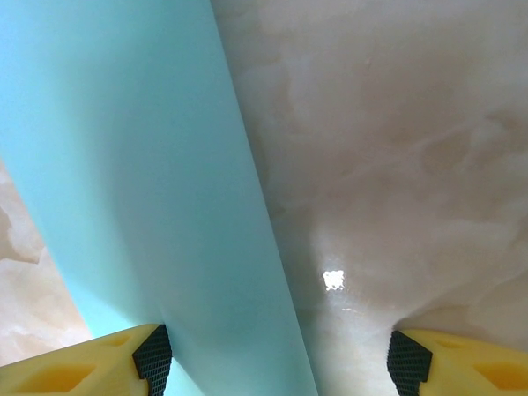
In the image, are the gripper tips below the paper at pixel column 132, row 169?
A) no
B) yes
B
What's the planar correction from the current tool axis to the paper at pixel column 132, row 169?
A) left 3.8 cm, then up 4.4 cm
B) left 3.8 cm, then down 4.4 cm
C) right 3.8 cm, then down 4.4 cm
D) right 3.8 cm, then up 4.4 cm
A
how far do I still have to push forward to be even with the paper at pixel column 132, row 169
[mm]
14 mm.
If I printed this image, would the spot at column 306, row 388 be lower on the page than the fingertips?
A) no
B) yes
B
